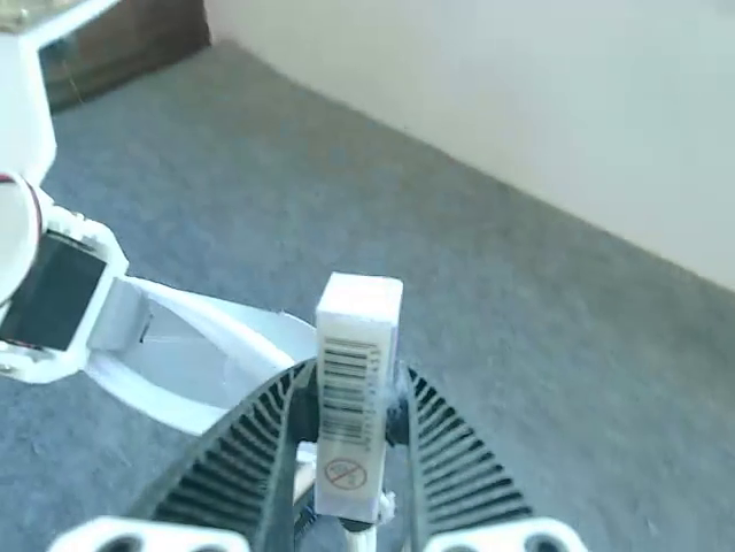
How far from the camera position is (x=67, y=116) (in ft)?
1.99

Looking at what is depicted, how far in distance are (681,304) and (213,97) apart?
1.835ft

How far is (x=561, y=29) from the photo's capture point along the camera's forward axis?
418 millimetres

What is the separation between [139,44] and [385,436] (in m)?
0.76

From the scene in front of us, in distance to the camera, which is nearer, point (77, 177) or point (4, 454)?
point (4, 454)

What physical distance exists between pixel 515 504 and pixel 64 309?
14.1 centimetres

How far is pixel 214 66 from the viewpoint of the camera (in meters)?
0.69

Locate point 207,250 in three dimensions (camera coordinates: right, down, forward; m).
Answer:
(-0.159, -0.024, 0.476)

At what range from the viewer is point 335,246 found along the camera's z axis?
483mm

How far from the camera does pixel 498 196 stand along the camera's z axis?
0.53 metres

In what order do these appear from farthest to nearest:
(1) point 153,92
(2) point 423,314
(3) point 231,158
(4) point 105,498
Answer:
1. (1) point 153,92
2. (3) point 231,158
3. (2) point 423,314
4. (4) point 105,498

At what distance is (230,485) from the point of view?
0.09 meters

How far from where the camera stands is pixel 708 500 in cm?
34.3

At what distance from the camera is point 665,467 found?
0.36 metres

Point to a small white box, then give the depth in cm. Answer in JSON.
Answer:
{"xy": [356, 381], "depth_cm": 11.3}

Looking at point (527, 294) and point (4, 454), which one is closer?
point (4, 454)

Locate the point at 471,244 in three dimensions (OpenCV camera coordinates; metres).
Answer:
(0.086, -0.030, 0.489)

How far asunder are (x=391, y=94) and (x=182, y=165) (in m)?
0.24
